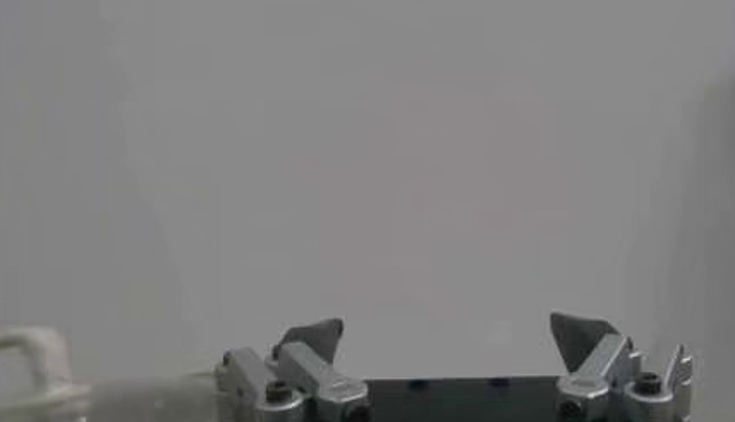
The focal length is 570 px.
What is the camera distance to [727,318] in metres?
0.618

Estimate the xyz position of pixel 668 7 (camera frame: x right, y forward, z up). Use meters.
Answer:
(0.362, 0.639, 0.245)

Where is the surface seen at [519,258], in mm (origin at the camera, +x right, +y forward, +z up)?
(176, 637, -54)

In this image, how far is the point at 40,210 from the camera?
2.203 ft

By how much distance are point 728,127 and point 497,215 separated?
0.302 metres

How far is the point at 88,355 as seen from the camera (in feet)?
2.170

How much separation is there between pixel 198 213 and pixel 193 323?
0.123 meters

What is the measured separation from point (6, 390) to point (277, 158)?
0.383 metres

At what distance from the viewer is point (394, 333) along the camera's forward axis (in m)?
0.642

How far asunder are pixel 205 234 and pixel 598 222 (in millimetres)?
450

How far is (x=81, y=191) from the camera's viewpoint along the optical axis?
2.200ft

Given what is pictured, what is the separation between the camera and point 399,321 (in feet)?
2.109

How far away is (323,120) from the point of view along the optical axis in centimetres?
65.5

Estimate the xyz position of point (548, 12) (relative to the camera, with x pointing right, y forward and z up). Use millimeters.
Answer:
(214, 643, 233)

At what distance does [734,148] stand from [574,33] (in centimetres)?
23.7

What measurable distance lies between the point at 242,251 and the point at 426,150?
0.237 metres

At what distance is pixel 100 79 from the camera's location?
26.46 inches

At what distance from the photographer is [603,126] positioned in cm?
63.6
